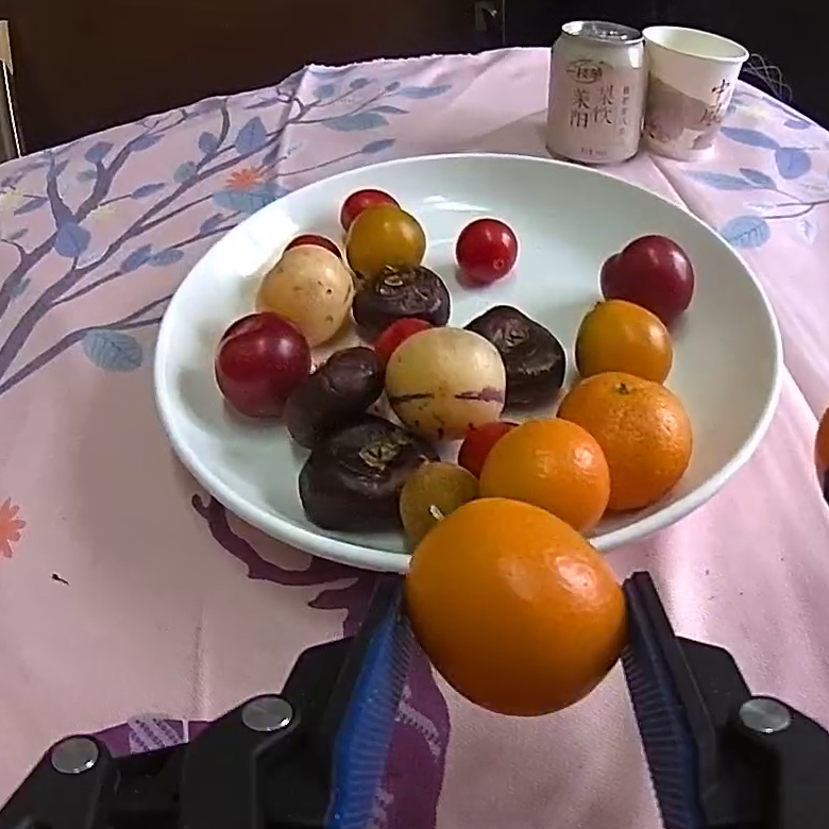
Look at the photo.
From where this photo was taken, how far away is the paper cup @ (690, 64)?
36.2 centimeters.
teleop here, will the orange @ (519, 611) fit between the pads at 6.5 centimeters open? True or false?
True.
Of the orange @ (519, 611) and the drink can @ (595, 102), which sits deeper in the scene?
The drink can.
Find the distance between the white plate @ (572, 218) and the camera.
33.5 centimeters.
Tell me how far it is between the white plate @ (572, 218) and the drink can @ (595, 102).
10.5 centimeters.
